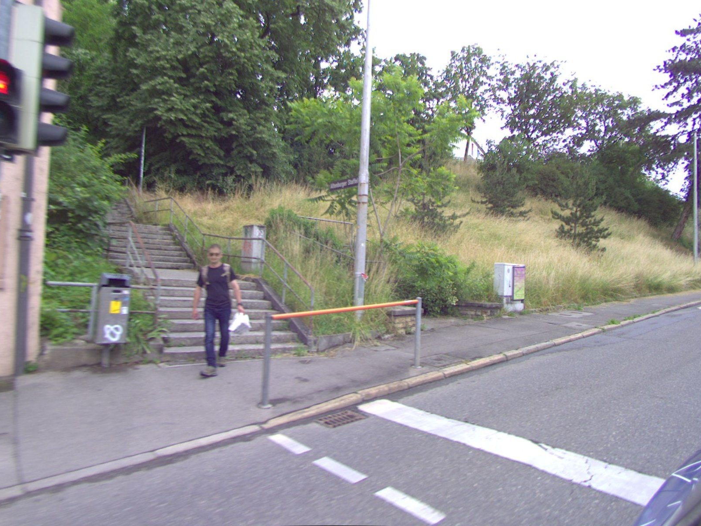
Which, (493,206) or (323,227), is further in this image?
(493,206)

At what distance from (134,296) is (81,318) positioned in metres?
0.72

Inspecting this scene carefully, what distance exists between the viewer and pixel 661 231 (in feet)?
128

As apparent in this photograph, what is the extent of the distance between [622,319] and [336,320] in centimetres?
771

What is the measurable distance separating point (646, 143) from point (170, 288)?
47.6 m

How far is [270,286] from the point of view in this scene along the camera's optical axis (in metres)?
8.91

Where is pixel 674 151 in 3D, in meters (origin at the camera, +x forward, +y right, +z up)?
(33.68, 24.52, 8.10)

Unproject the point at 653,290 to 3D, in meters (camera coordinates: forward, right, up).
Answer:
(19.35, 13.14, -1.14)

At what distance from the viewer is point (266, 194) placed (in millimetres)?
19127

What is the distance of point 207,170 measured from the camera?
19.6 meters

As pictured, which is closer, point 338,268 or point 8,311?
point 8,311

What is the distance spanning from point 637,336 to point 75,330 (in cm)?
1024

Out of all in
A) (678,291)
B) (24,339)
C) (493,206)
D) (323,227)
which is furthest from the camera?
(493,206)

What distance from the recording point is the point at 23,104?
3445 mm

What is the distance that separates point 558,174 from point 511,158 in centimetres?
549

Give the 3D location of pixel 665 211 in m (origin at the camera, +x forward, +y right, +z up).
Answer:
(42.64, 30.11, 4.74)

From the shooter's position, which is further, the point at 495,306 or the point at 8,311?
the point at 495,306

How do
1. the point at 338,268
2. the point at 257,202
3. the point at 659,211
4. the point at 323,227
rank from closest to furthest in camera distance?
the point at 338,268, the point at 323,227, the point at 257,202, the point at 659,211

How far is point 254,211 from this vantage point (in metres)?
17.6

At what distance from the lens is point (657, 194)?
4024 centimetres

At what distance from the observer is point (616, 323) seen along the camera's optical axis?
10.7 meters

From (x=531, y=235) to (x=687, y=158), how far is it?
21.3m

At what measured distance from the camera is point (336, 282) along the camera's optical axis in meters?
9.58
